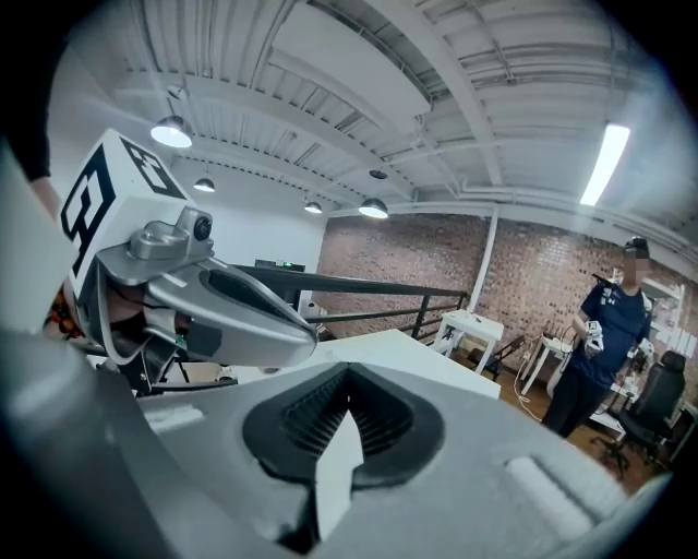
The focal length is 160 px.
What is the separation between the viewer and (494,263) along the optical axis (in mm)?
2194

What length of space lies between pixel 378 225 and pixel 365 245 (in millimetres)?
651

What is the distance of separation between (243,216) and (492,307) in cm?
635.6

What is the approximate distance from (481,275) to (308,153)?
3.88 meters

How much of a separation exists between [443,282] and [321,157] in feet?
11.37

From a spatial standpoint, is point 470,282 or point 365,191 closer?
point 470,282

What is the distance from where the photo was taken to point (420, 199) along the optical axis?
3.35 metres

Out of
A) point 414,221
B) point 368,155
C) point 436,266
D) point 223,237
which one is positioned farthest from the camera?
point 223,237

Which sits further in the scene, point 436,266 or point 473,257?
point 436,266

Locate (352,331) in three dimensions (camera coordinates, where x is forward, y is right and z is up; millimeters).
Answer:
(4574, 62, -1436)

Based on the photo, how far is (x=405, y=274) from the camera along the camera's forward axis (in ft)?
11.56

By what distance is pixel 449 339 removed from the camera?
2.53 meters

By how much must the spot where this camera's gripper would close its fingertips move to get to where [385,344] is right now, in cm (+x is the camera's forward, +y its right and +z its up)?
(60.7, 16.6, -23.6)

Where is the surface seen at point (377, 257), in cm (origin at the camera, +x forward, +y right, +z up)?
(416.0, 70.0, 61.4)

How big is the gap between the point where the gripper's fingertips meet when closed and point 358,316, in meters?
0.92

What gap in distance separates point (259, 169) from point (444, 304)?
18.287ft

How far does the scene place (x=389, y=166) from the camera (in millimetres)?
2692

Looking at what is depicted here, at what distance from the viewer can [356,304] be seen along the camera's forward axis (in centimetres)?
461.3

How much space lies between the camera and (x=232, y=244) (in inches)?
170.67

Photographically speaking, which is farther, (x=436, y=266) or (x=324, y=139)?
(x=436, y=266)

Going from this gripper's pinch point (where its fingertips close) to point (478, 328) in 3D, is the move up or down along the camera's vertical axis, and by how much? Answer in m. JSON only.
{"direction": "down", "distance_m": 0.386}

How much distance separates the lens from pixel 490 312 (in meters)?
2.18

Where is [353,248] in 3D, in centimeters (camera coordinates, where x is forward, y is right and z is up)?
(489.6, 9.9, 98.4)

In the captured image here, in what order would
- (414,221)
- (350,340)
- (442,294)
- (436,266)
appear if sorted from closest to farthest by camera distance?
1. (350,340)
2. (442,294)
3. (436,266)
4. (414,221)

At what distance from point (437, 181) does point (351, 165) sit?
1772 millimetres

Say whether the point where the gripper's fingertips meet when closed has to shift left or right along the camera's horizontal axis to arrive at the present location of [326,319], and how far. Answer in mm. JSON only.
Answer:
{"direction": "left", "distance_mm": 124}

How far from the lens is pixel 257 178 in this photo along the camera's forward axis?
13.430 feet
